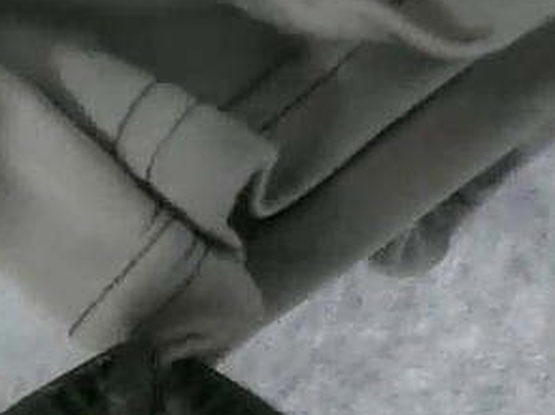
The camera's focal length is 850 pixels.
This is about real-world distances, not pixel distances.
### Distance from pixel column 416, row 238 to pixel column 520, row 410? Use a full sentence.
The real-world distance between pixel column 520, row 410 and pixel column 416, row 238 is approximately 5.0 centimetres.

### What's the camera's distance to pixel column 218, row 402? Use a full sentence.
Pixel column 218, row 402 has a depth from the camera of 11.7 centimetres.

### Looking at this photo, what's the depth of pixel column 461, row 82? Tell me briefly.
Pixel column 461, row 82 sits 13.6 centimetres from the camera.

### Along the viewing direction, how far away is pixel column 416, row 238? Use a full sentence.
Looking through the camera, pixel column 416, row 238 is about 16.1 centimetres away.

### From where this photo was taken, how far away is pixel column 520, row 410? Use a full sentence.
The camera sees pixel column 520, row 410 at a depth of 18.4 centimetres.

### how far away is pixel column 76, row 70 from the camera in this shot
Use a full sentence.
From where the picture was taken, pixel column 76, row 70 is about 13.3 centimetres away.

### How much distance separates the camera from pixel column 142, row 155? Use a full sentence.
Seen from the camera, pixel column 142, row 155 lies at a depth of 13.2 centimetres.

